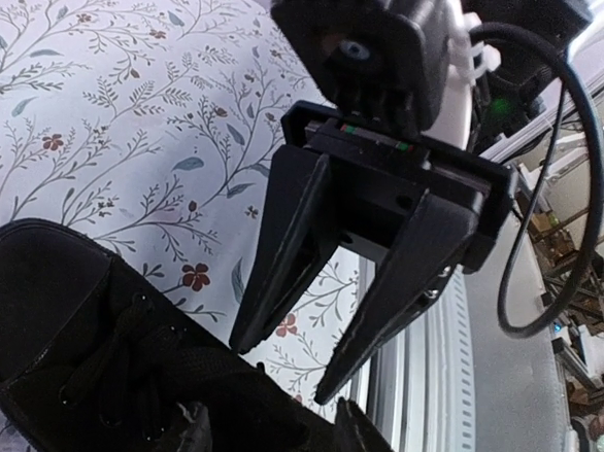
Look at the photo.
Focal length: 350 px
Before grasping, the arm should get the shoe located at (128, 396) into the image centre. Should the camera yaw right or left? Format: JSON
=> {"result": "left"}
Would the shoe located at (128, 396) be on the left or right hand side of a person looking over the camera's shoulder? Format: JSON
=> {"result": "left"}
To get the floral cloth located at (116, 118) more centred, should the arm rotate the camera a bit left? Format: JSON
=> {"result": "yes"}
